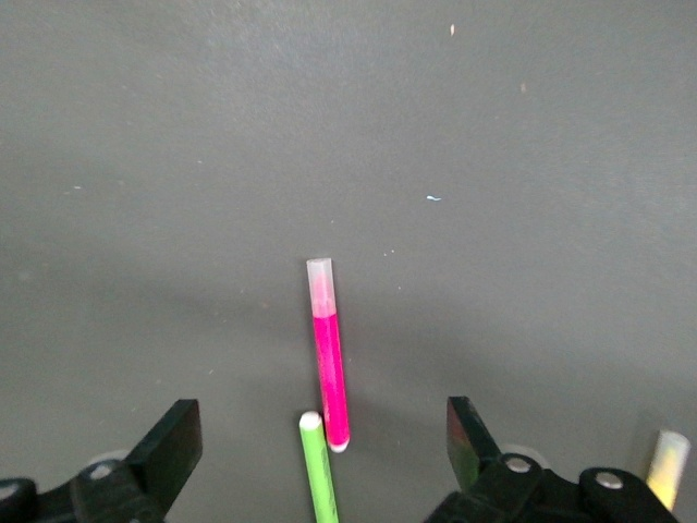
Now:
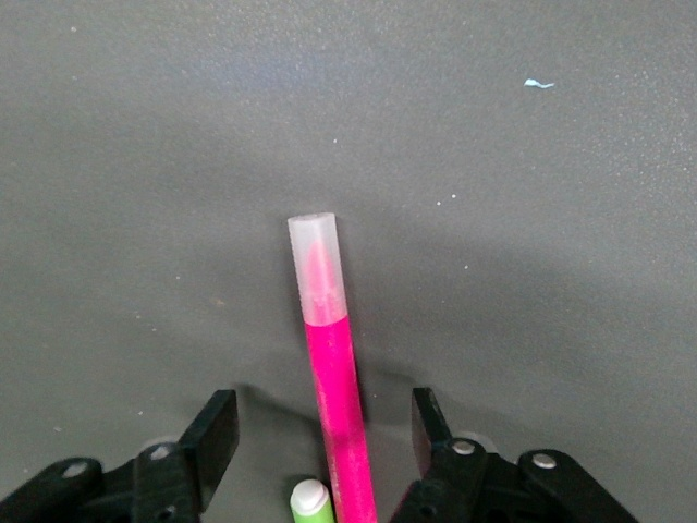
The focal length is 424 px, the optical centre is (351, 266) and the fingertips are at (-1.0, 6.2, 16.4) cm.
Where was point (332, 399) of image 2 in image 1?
[327, 359]
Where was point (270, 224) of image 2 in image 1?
[296, 263]
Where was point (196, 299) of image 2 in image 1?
[251, 303]
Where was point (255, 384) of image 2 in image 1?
[280, 352]
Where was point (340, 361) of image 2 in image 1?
[331, 338]
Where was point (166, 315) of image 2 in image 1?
[232, 312]
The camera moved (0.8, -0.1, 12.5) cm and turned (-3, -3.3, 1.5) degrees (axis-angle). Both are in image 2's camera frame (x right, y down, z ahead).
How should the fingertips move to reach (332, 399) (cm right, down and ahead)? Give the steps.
Same point in image 1: (327, 359)
Lens distortion: small
Without the rotation = (327, 359) rotated by (3, 3.3, -1.5) degrees = (354, 336)
Parallax in y = 336 - 399 = -63 px
Pixels from centre = 336 - 266 = 70 px
Depth = (focal length · move down - pixels from centre · move ahead) / parallax = (424 · (-0.1) - 70 · 12.5) / (-63) = (-42.4 - 875) / (-63) = -917.4 / (-63) = 14.6 cm
Right of the camera = (x - centre x) · depth / focal length = (332 - 351) · 14.6 / 424 = -0.7 cm
Down from the camera = (y - centre y) · depth / focal length = (399 - 266) · 14.6 / 424 = 4.6 cm
Offset = (right, down, depth) - fingertips = (-0.7, 4.6, 14.6) - (-1.0, 6.2, 16.4) = (0.3, -1.6, -1.8) cm
Between the fingers? maybe
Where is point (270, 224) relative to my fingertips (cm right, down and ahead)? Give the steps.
Same point in image 1: (296, 263)
Lens distortion: small
Without the rotation = (296, 263) rotated by (3, 3.3, -1.5) degrees = (320, 242)
Parallax in x = 320 - 270 = 50 px
Pixels from centre = 320 - 351 = -31 px
Depth = (focal length · move right - pixels from centre · move ahead) / parallax = (424 · 0.8 - (-31) · 12.5) / 50 = (339.2 - (-387.5)) / 50 = 726.7 / 50 = 14.5 cm
Right of the camera = (x - centre x) · depth / focal length = (270 - 351) · 14.5 / 424 = -2.8 cm
Down from the camera = (y - centre y) · depth / focal length = (224 - 266) · 14.5 / 424 = -1.4 cm
Offset = (right, down, depth) - fingertips = (-2.8, -1.4, 14.5) - (-1.0, 6.2, 16.4) = (-1.8, -7.6, -1.9) cm
Between the fingers? no
